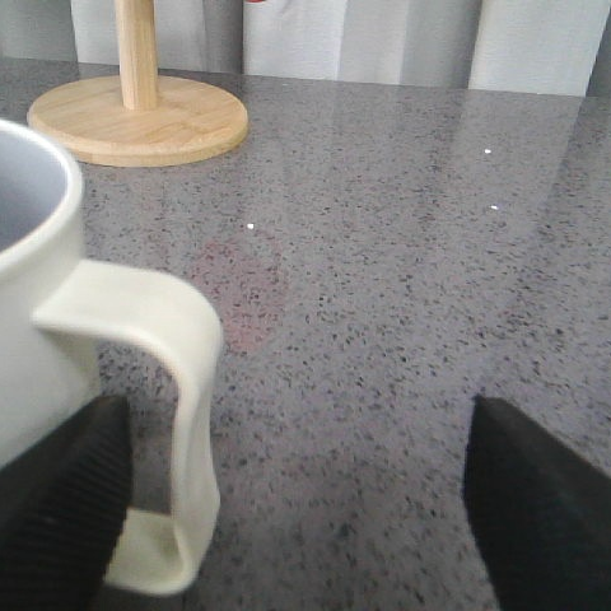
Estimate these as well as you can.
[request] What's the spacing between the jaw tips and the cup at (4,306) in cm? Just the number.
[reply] 6
